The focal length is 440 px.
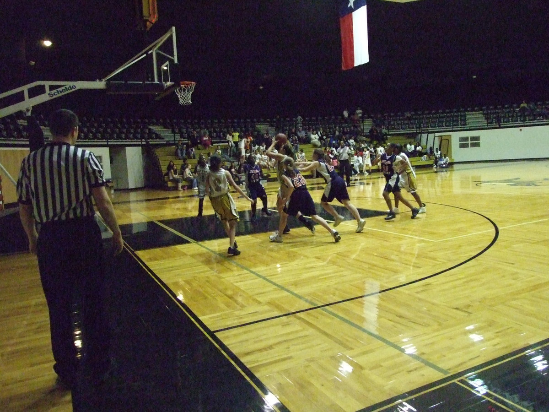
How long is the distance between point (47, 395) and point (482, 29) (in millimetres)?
27471

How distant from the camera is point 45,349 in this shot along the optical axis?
11.2 feet

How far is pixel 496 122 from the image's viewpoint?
2895cm

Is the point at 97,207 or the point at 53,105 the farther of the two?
the point at 53,105

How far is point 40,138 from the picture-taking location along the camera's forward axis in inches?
294

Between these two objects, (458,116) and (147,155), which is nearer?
(147,155)

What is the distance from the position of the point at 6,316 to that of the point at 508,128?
30.7 metres

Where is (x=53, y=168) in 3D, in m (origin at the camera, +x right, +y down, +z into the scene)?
(-1.30, -0.22, 2.62)

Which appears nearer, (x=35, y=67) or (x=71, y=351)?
(x=71, y=351)

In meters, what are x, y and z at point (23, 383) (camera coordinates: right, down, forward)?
(-1.64, 1.16, 2.89)

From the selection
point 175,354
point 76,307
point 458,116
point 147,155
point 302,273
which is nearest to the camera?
point 175,354

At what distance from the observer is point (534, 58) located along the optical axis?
27766 millimetres

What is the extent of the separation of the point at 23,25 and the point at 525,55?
27.0 m

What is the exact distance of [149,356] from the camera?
313 centimetres

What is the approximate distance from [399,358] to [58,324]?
217cm

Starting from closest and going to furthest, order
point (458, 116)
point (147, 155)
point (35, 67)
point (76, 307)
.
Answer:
1. point (76, 307)
2. point (35, 67)
3. point (147, 155)
4. point (458, 116)

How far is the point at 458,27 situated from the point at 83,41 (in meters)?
19.1

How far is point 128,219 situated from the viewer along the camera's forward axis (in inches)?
414

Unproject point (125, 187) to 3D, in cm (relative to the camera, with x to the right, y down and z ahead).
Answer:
(-723, -88, 2153)

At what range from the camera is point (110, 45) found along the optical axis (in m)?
16.0

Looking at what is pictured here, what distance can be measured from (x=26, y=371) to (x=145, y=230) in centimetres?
590

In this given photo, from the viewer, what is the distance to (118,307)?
423cm

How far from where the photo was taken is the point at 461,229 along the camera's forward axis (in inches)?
287
